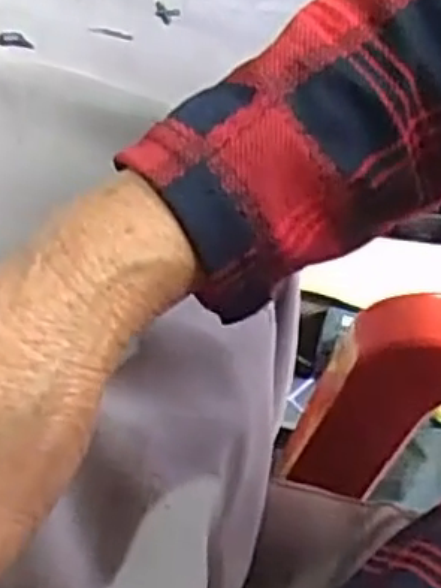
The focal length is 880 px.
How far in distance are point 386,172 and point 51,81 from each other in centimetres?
21.6

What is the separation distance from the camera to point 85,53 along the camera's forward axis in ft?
1.462

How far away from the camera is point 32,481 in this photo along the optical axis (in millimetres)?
227

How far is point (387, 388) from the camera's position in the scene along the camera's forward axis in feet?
1.450

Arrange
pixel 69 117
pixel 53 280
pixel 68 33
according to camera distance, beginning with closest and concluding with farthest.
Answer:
pixel 53 280 → pixel 69 117 → pixel 68 33

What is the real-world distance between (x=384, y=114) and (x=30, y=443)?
0.437 feet

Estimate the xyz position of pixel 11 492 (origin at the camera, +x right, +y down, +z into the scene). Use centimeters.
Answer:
(-5.3, 4.9, 22.5)

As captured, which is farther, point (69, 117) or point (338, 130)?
point (69, 117)

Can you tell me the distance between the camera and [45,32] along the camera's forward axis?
17.79 inches

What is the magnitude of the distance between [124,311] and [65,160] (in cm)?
18.1

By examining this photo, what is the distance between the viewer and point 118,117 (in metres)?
0.409

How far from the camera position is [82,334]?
23.0 cm

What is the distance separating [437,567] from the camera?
36.4 centimetres

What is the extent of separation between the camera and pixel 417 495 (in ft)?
2.656

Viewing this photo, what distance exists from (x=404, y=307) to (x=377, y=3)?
0.202 meters

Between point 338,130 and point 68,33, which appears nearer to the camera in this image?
point 338,130

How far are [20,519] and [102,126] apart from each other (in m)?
0.225

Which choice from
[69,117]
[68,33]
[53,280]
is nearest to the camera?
[53,280]

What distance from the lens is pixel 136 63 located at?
0.451 metres

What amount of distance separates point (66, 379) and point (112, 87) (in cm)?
22.9

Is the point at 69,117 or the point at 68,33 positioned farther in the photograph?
the point at 68,33

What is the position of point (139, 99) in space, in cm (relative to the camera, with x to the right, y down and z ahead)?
(-3.9, -9.4, 41.7)

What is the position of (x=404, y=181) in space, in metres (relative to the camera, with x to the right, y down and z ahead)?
(0.055, -0.034, 0.269)
